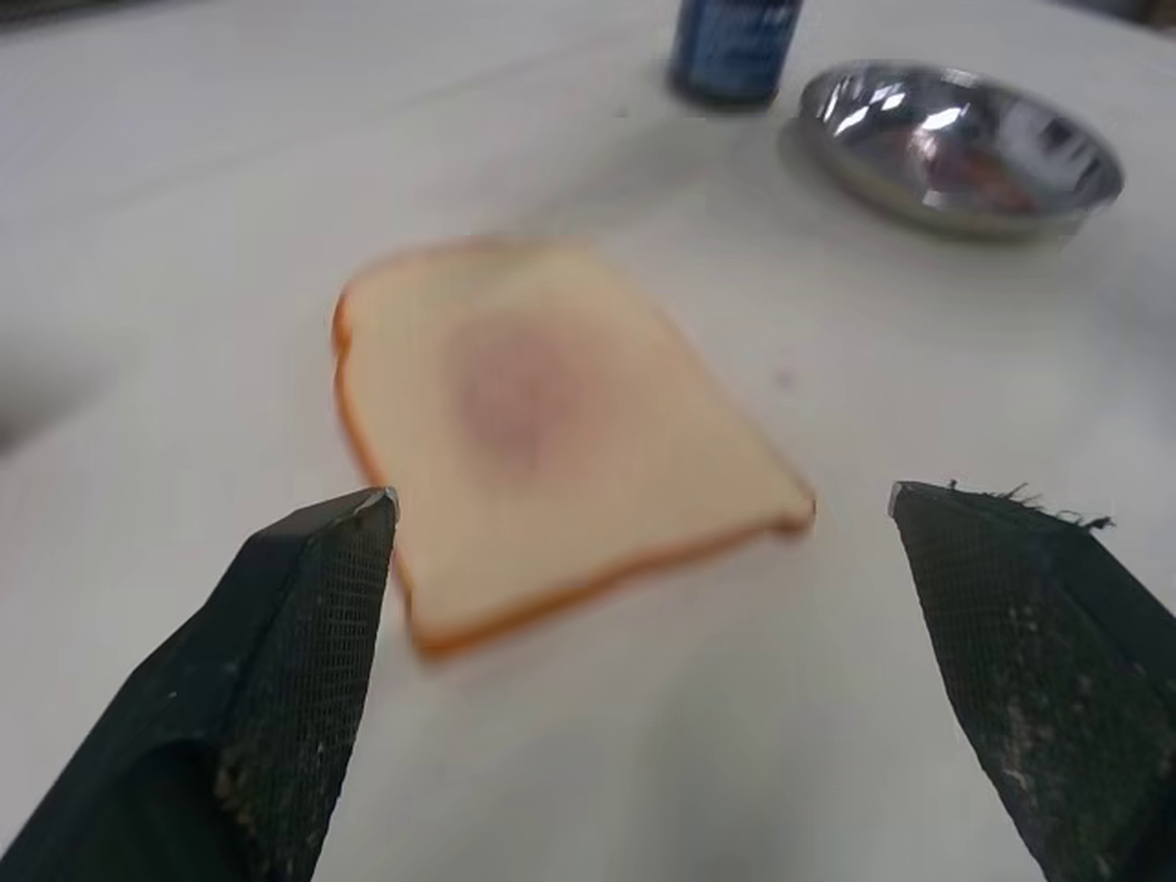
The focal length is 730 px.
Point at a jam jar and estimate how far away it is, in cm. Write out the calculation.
Location: (734, 43)
Endpoints: (671, 55), (785, 55)
Apparent size = 785 - 671 = 114 px
Actual size ~ 5.4 cm
Depth = focal length * actual size / apparent size = 730 * 5.4 / 114 = 34.6 cm
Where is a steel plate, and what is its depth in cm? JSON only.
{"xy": [960, 144], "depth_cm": 35.1}
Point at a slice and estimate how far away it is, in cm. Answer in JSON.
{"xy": [550, 432], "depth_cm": 20.2}
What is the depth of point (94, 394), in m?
0.206
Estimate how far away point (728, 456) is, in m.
0.205
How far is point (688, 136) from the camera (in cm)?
34.3
